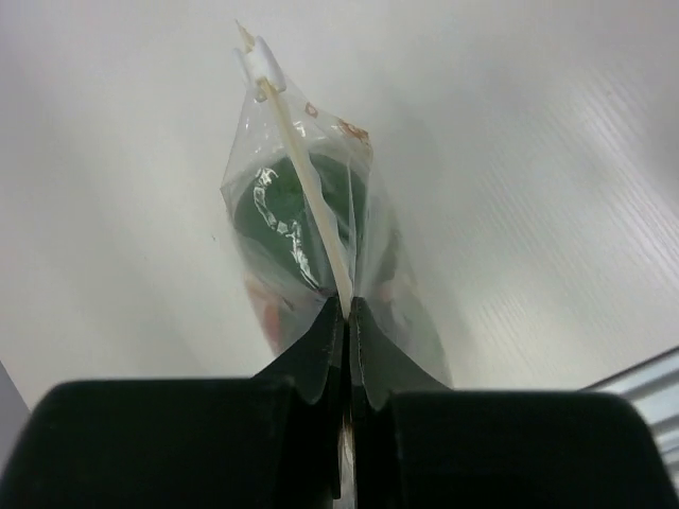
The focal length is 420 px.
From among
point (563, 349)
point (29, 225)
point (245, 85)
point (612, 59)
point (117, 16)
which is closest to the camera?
point (612, 59)

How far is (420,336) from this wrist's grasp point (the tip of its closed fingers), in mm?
217

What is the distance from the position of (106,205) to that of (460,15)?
1.262ft

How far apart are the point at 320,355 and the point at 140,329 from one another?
0.416 m

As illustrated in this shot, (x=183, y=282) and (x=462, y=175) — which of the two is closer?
(x=462, y=175)

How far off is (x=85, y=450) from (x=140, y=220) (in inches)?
17.34

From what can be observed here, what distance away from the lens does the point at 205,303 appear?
0.415 meters

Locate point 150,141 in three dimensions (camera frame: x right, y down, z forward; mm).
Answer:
(-193, -113, 409)

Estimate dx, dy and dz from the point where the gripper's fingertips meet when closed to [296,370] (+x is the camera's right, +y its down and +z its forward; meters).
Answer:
(-0.011, 0.004, -0.065)

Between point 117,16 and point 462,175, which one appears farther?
point 117,16

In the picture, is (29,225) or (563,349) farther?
(29,225)

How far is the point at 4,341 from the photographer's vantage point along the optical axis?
0.511 metres

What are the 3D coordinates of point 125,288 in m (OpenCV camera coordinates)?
(-0.236, 0.036, 0.443)

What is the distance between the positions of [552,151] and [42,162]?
20.16 inches

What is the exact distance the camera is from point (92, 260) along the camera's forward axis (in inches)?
17.77

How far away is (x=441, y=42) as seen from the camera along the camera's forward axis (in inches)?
12.51

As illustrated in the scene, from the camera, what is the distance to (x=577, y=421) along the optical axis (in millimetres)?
32

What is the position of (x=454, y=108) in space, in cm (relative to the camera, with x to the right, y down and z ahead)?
(8.5, -11.4, 32.1)

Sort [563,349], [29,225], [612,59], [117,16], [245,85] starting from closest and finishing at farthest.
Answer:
[612,59]
[563,349]
[245,85]
[117,16]
[29,225]

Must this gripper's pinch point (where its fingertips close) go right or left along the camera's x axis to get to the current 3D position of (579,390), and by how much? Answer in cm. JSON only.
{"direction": "right", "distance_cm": 1.8}

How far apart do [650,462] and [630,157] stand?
327 mm

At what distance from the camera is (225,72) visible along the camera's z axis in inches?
14.77

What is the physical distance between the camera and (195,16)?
0.377m

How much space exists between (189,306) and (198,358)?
0.181 ft

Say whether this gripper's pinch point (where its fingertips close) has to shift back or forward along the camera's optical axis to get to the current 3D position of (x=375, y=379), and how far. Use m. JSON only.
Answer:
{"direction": "back", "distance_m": 0.071}

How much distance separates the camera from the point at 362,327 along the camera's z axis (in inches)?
4.41

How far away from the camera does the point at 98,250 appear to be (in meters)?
0.447
